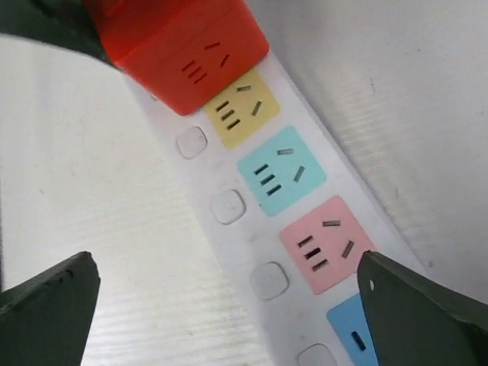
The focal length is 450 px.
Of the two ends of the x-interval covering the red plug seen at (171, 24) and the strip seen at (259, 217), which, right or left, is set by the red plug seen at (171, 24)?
left
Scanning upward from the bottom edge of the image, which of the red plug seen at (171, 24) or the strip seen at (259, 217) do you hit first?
the strip
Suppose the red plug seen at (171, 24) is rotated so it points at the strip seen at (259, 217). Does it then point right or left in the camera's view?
right
